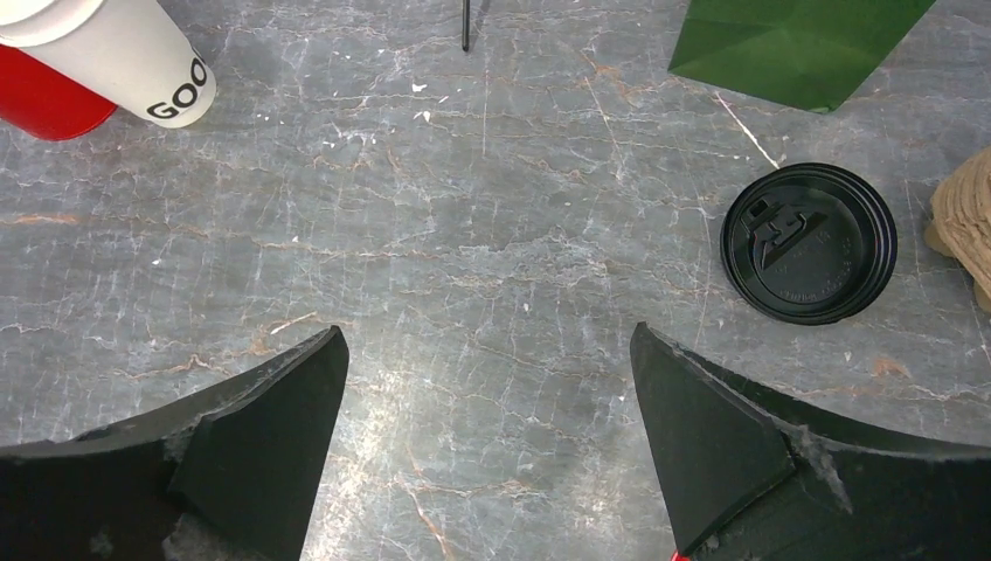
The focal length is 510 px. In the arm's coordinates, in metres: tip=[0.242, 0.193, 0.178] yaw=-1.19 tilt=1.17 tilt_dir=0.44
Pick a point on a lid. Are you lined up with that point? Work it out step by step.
Lid: at (810, 236)
Going straight down, the gripper lands at: (524, 384)
Error right in the picture ~ 0.171 m
Error up in the picture ~ 0.082 m
Picture right, in the arm's axes = (cos(yaw), sin(yaw)) = (cos(-1.19), sin(-1.19)) = (0.372, -0.928)
Picture up, in the arm's axes = (-sin(yaw), cos(yaw)) = (0.928, 0.372)
Move = error right * picture right + error up * picture up = 0.171 * (0.372, -0.928) + 0.082 * (0.928, 0.372) = (0.140, -0.128) m
Goal = tip + move = (0.242, 0.193) + (0.140, -0.128) = (0.382, 0.065) m
Length of the move = sqrt(0.140**2 + (-0.128)**2) = 0.190 m
Lined up (within 0.02 m)? 0.190 >= 0.02, so no
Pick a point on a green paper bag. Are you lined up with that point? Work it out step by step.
Green paper bag: at (789, 52)
Going straight down, the gripper lands at: (524, 384)
Error right in the picture ~ 0.164 m
Error up in the picture ~ 0.190 m
Picture right, in the arm's axes = (cos(yaw), sin(yaw)) = (cos(-1.19), sin(-1.19)) = (0.372, -0.928)
Picture up, in the arm's axes = (-sin(yaw), cos(yaw)) = (0.928, 0.372)
Move = error right * picture right + error up * picture up = 0.164 * (0.372, -0.928) + 0.190 * (0.928, 0.372) = (0.237, -0.082) m
Goal = tip + move = (0.242, 0.193) + (0.237, -0.082) = (0.479, 0.111) m
Length of the move = sqrt(0.237**2 + (-0.082)**2) = 0.251 m
Lined up (within 0.02 m)? 0.251 >= 0.02, so no
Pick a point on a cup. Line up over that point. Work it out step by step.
Cup: at (111, 41)
Going straight down, the gripper lands at: (524, 384)
Error right in the picture ~ -0.240 m
Error up in the picture ~ 0.196 m
Picture right, in the arm's axes = (cos(yaw), sin(yaw)) = (cos(-1.19), sin(-1.19)) = (0.372, -0.928)
Picture up, in the arm's axes = (-sin(yaw), cos(yaw)) = (0.928, 0.372)
Move = error right * picture right + error up * picture up = -0.240 * (0.372, -0.928) + 0.196 * (0.928, 0.372) = (0.093, 0.296) m
Goal = tip + move = (0.242, 0.193) + (0.093, 0.296) = (0.335, 0.489) m
Length of the move = sqrt(0.093**2 + 0.296**2) = 0.310 m
Lined up before the move (within 0.02 m)? 0.310 >= 0.02, so no
